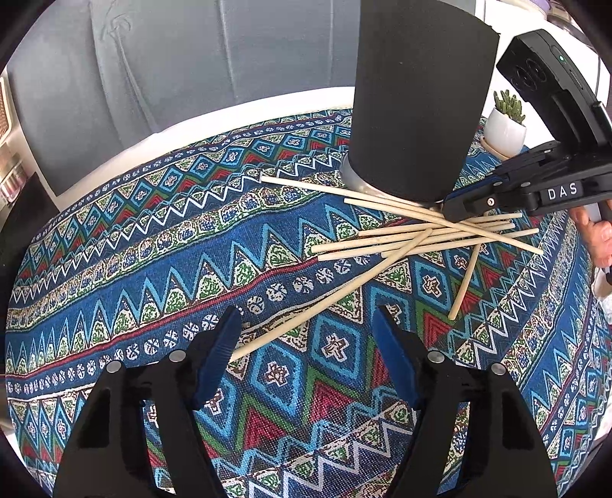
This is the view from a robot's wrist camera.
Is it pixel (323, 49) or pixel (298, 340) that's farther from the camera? pixel (323, 49)
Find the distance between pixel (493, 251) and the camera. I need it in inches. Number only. 6.0
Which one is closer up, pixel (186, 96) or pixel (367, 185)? pixel (367, 185)
